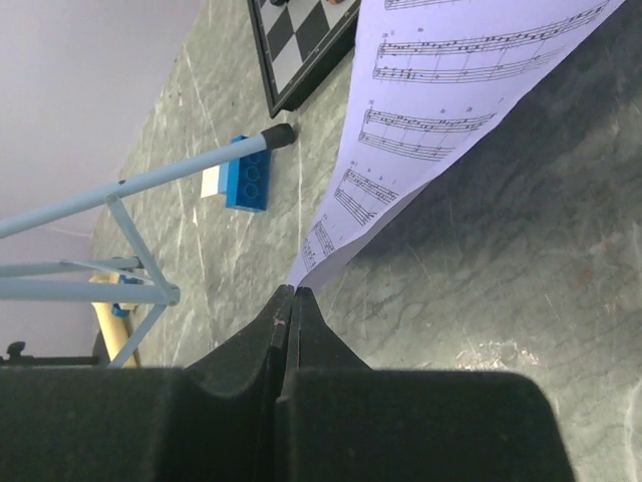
1. Depth estimate for pixel (494, 28), please. Answer in centimetres.
22.8cm.
2. Work out how far pixel (494, 28) is from pixel (589, 291). Answer in centimetres.
14.1cm.
3. Straight-line distance, pixel (45, 178) to pixel (285, 52) in centimetres?
67.4cm.
